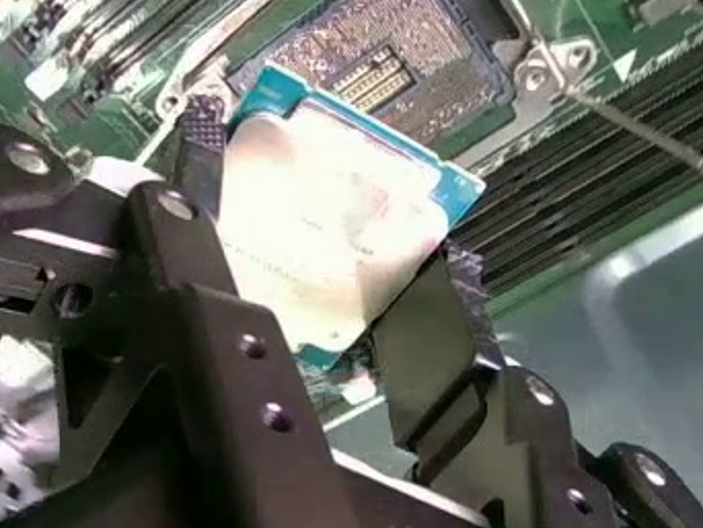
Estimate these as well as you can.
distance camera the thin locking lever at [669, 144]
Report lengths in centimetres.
23.8 centimetres, roughly.
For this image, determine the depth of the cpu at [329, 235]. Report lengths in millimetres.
Depth: 145 millimetres.
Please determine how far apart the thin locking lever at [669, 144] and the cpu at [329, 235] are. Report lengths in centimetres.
Looks like 13.3 centimetres.
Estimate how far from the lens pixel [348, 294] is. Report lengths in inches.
Looks like 6.1 inches.
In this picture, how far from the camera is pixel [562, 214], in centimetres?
It's about 24.8 centimetres away.
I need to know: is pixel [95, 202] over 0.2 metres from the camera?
No
